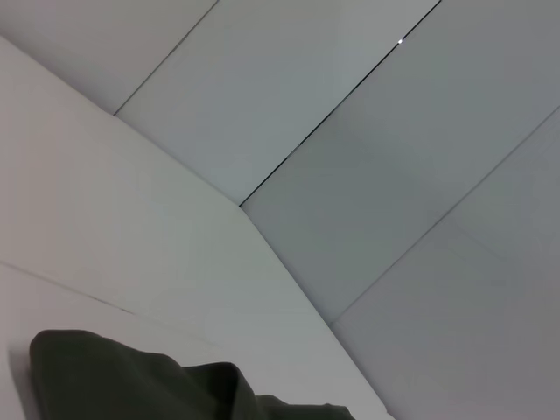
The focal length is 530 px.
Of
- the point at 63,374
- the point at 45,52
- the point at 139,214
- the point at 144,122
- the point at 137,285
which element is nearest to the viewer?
the point at 63,374

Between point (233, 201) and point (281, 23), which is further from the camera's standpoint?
point (233, 201)

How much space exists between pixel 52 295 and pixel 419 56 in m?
0.92

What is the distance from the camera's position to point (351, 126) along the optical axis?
3.692ft

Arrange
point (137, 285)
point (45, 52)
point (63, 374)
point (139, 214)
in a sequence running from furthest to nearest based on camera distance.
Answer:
point (45, 52) > point (139, 214) > point (137, 285) > point (63, 374)

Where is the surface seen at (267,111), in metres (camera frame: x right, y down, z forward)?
(-0.013, -0.208, 1.084)

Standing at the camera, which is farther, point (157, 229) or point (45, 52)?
point (45, 52)

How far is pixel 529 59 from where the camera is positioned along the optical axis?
96.2cm

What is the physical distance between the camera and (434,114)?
1.03 m

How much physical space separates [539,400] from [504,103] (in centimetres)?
50.4

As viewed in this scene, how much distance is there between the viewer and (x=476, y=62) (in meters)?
1.02

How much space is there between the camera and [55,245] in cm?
43.8

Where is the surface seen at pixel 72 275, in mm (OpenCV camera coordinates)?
(-158, 48, 421)

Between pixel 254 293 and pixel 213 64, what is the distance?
0.44 meters

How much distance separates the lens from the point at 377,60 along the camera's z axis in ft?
3.70

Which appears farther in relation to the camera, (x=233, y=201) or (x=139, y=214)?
(x=233, y=201)

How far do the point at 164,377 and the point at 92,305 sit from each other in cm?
7.9

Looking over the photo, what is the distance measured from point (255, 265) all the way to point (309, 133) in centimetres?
38.8

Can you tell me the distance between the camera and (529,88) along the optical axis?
37.21 inches

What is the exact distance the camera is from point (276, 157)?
1.17 metres

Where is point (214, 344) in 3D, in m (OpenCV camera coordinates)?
(-0.058, 0.129, 0.527)

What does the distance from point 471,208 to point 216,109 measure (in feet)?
1.64

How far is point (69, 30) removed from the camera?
823 mm
